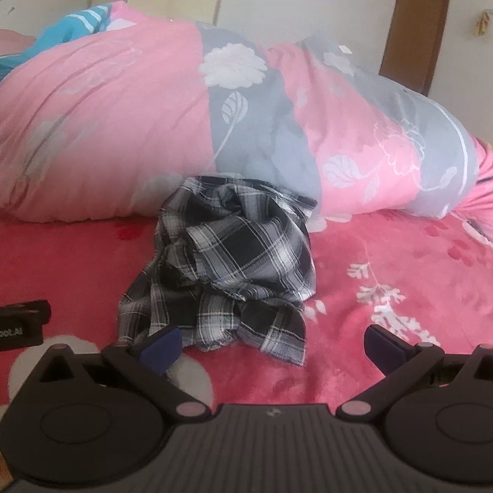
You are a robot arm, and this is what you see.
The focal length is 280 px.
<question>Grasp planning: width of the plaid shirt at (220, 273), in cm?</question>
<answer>18.0 cm</answer>
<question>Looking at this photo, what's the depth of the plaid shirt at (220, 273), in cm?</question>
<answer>24.1 cm</answer>
